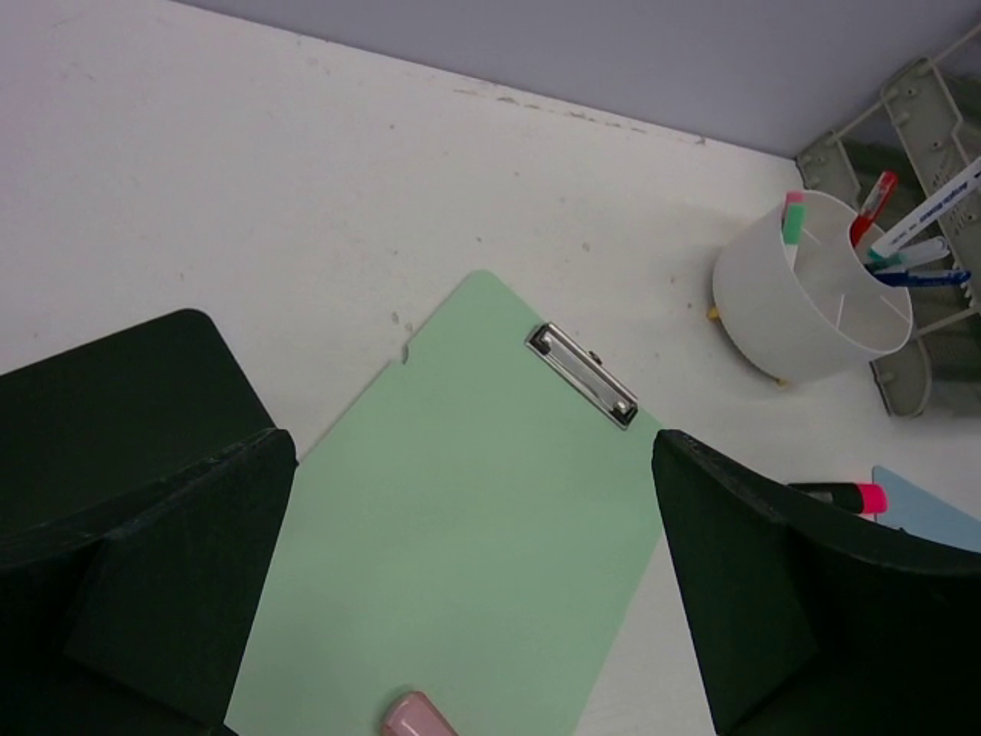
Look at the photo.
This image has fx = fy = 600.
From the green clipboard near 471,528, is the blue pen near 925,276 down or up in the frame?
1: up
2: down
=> 1
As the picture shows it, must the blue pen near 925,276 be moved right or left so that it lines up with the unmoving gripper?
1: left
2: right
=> 1
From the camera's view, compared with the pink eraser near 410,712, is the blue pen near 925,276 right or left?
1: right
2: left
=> 1
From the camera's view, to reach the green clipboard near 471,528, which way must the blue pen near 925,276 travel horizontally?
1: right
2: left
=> 2
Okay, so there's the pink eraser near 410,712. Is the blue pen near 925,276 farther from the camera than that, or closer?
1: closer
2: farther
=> 2
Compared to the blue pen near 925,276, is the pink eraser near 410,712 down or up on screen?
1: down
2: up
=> 1
